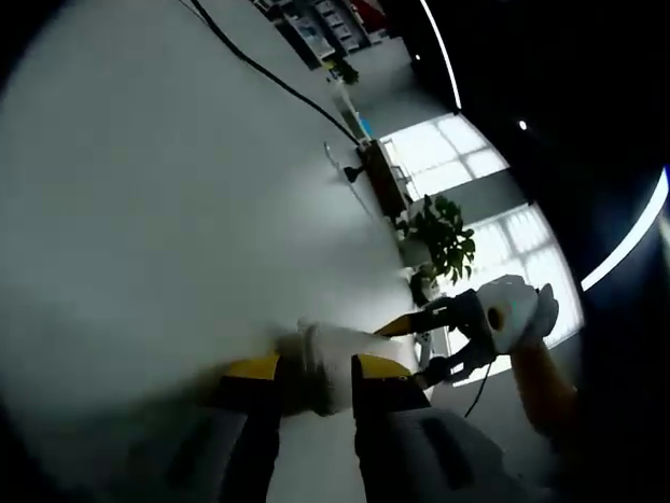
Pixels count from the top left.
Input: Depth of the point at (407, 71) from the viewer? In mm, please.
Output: approx. 4184 mm
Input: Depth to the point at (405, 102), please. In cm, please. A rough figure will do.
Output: approx. 436 cm
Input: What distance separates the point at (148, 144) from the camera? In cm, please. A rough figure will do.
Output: approx. 8 cm
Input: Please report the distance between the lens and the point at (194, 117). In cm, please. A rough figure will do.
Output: approx. 12 cm
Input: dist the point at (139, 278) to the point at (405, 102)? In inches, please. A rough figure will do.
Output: approx. 229 in
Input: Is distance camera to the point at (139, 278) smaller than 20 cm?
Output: yep
